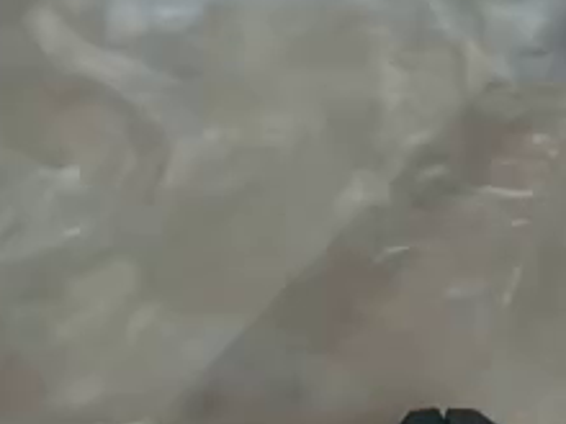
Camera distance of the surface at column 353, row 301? It's roughly 10.2 cm from the lens.
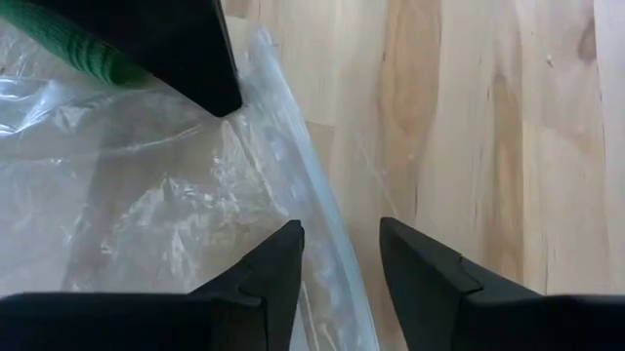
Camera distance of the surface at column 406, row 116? It's roughly 14.2 cm from the lens.
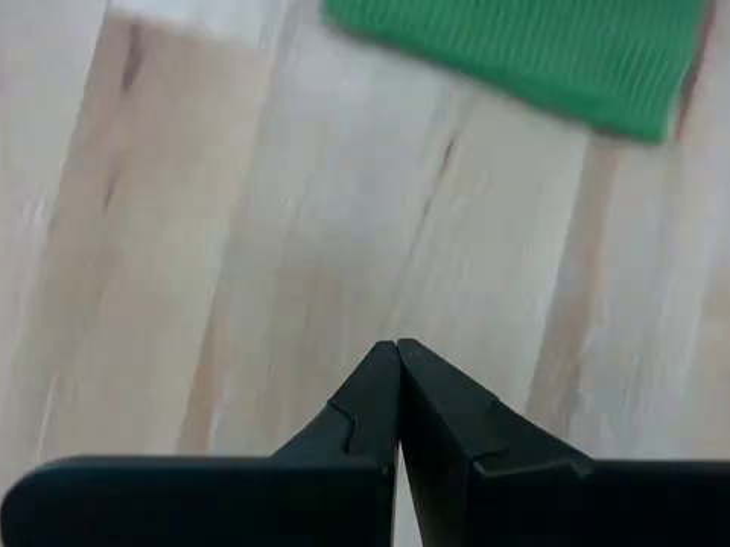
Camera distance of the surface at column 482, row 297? It's roughly 13.3 cm from the lens.
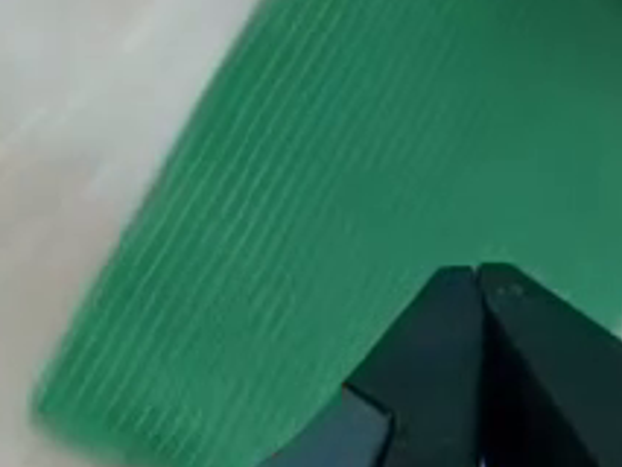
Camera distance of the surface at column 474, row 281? It's roughly 9.9 cm from the lens.
